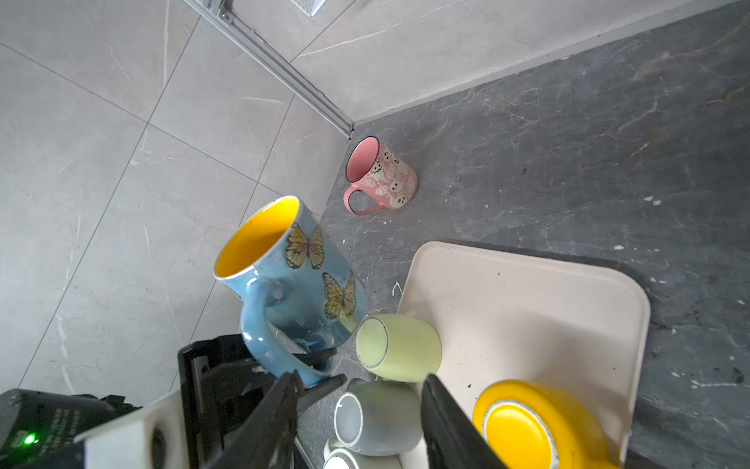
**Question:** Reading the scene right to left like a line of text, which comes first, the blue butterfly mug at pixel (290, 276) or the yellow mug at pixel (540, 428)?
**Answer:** the yellow mug

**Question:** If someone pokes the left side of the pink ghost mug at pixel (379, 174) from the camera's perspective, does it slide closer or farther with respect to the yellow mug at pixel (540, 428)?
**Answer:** closer

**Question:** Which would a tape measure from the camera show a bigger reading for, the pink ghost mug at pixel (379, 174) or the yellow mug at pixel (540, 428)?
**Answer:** the pink ghost mug

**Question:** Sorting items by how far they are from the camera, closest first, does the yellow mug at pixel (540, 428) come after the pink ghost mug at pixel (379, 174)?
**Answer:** no

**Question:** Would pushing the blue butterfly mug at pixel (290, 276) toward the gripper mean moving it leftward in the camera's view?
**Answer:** no

